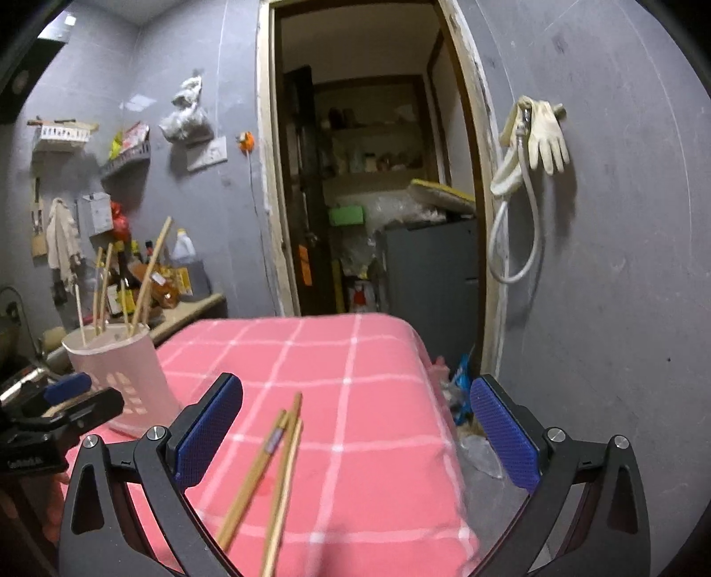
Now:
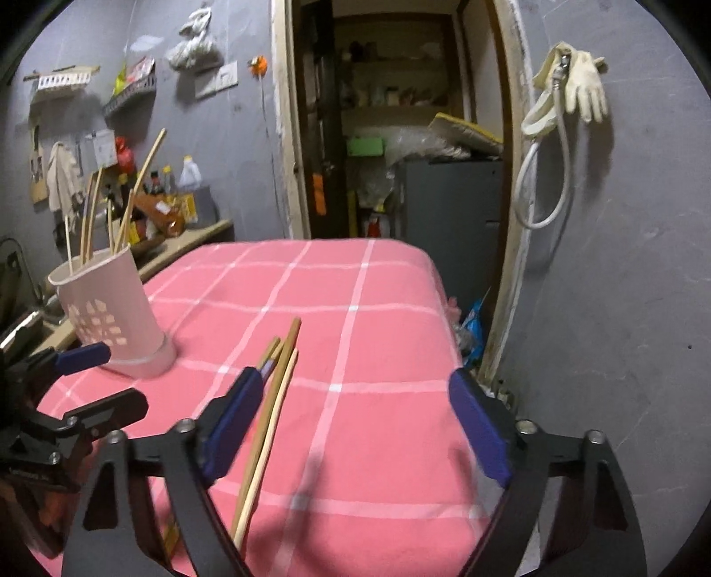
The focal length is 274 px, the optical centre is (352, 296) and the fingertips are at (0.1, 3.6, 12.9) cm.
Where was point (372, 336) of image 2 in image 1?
[366, 403]
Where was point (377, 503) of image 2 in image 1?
[382, 532]
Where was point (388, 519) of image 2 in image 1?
[392, 543]
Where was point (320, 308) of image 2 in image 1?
[318, 382]
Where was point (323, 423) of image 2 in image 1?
[330, 477]
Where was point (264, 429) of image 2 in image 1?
[281, 485]
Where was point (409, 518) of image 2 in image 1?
[410, 540]
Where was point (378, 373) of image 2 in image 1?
[374, 433]
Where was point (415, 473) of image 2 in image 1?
[411, 507]
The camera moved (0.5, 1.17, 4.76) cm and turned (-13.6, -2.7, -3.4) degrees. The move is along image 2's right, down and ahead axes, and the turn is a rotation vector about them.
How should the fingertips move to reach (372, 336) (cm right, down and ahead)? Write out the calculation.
Same point in image 1: (366, 403)
Lens distortion: small
Corrected for the turn = (366, 403) rotated by (13.6, 2.7, 3.4) degrees = (374, 334)
Disparity in x = 374 - 372 = 2 px, too small to triangulate
Estimated depth: about 25.8 cm
Right of the camera = (x - centre x) * depth / focal length = (372 - 352) * 25.8 / 274 = 1.9 cm
Down from the camera = (y - centre y) * depth / focal length = (336 - 296) * 25.8 / 274 = 3.8 cm
Offset = (right, down, depth) - fingertips = (1.9, 3.8, 25.8) - (0.1, 3.6, 12.9) = (1.8, 0.2, 12.9) cm
Is that point where the fingertips would close? no
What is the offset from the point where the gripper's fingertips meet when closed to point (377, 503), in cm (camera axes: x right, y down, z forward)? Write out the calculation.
Same point in image 1: (382, 532)
Lens distortion: too large to triangulate
Estimated depth: about 12.0 cm
Right of the camera: about 1.4 cm
Down from the camera: about 11.5 cm
Offset = (right, down, depth) - fingertips = (1.4, 11.5, 12.0) - (0.1, 3.6, 12.9) = (1.3, 7.9, -0.9) cm
Is that point where the fingertips would close? no
